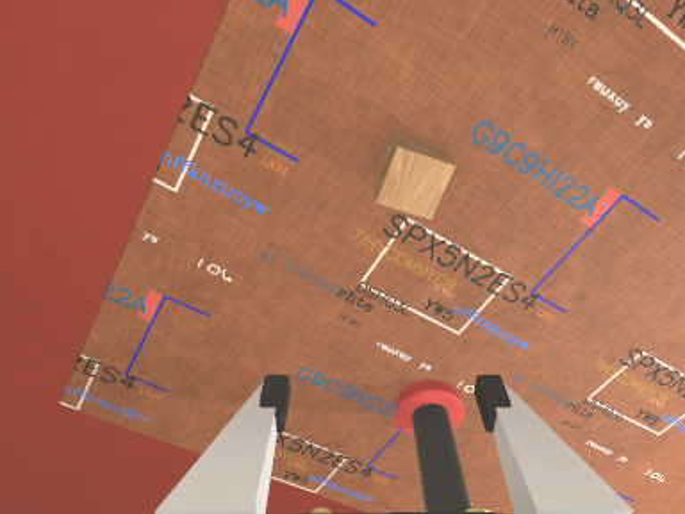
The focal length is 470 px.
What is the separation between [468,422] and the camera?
0.637 m

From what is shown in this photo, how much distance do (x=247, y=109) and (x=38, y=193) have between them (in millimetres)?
1173

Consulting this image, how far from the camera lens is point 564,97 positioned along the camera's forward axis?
424mm

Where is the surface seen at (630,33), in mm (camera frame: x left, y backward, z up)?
(-248, -397, 193)

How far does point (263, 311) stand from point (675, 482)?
26.78 inches

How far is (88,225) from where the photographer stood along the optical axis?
4.525 ft

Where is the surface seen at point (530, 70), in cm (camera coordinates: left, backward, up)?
(-16.8, -41.3, 16.6)

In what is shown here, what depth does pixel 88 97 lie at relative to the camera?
1.201 metres

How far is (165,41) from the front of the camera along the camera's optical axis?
1.135 metres

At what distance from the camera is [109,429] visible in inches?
71.02

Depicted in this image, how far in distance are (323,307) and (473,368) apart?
209 mm

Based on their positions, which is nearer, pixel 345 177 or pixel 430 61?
pixel 430 61

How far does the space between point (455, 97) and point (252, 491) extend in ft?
1.281

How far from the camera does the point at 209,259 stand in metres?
0.513

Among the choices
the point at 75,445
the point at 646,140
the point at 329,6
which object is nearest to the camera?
the point at 329,6

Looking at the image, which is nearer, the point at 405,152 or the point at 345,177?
the point at 405,152

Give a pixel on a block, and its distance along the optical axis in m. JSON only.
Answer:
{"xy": [412, 175], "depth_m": 0.407}

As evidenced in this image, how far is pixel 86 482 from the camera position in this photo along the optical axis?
1963 mm
